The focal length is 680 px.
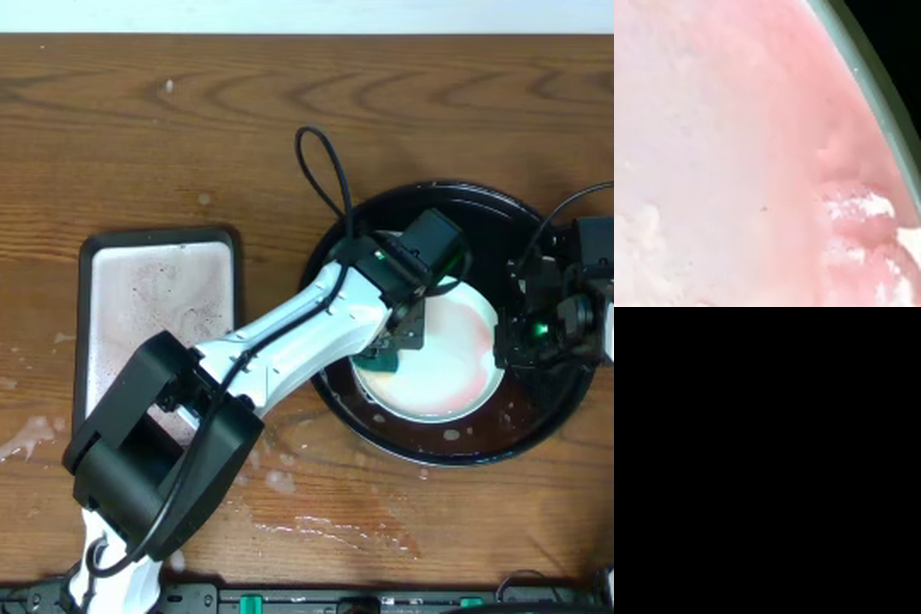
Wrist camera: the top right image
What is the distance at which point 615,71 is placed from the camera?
0.12m

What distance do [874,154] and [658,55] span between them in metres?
0.04

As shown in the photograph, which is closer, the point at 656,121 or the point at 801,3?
the point at 801,3

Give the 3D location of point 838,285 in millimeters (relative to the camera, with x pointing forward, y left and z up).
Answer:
(103, -11, -20)

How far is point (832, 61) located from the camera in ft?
0.31

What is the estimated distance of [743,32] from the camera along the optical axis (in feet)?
0.33

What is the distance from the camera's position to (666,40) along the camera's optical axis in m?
0.11

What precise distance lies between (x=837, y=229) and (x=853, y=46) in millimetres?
27

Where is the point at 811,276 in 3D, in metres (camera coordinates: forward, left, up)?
(0.105, -0.007, -0.019)

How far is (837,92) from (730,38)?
1.8cm

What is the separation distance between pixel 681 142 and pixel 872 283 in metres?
0.04

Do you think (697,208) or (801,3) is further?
(697,208)

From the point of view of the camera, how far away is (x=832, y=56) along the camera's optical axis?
0.305ft

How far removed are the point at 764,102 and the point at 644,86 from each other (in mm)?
21

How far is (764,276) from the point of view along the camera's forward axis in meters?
0.11

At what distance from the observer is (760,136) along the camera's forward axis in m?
0.10

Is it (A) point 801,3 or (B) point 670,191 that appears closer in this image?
(A) point 801,3

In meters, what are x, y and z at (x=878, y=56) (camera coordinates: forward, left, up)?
(0.091, -0.015, 0.013)

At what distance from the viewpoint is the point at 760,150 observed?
4.10 inches

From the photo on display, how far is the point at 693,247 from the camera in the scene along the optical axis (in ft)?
0.38
